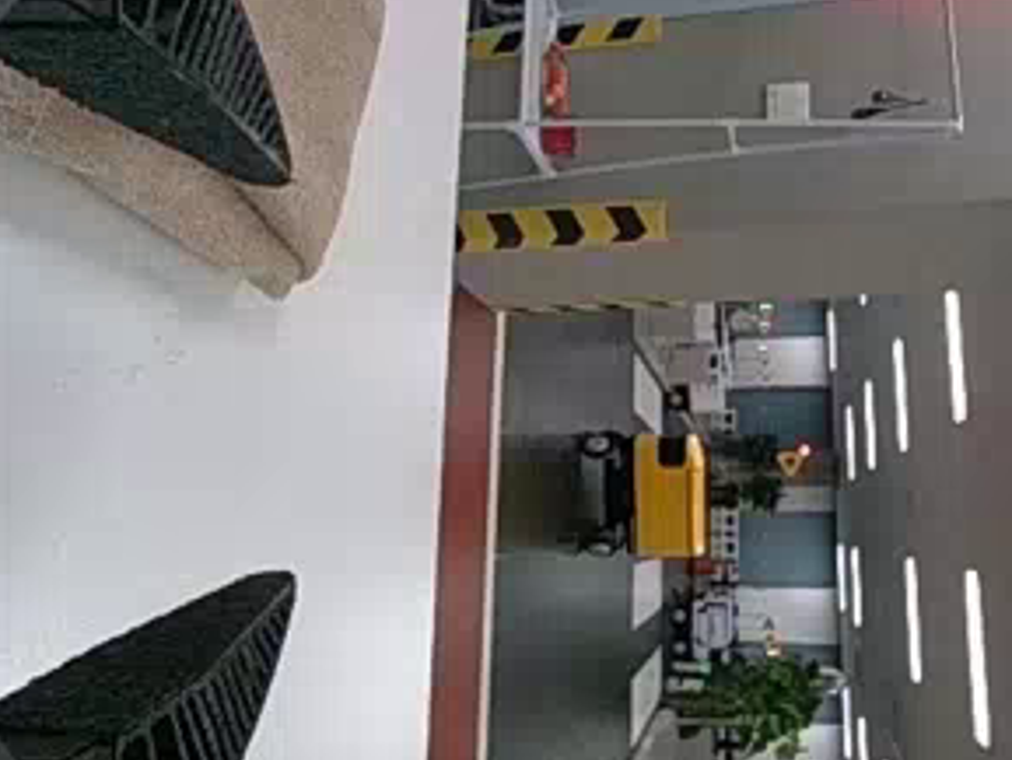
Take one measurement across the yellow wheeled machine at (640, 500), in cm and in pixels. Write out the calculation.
Real size ≈ 70.0 cm
Endpoints: (640, 436), (640, 555)
Apparent size = 555 − 436 = 119 px
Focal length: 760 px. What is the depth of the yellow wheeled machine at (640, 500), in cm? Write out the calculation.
Distance = focal length × real size ÷ apparent size = 760 × 70.0 ÷ 119 = 447.1 cm
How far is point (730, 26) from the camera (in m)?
2.32
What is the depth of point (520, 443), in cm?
345.2
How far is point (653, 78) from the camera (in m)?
2.34
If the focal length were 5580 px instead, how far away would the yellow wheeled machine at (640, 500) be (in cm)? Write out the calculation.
Distance = focal length × real size ÷ apparent size = 5580 × 70.0 ÷ 119 = 3282.4 cm
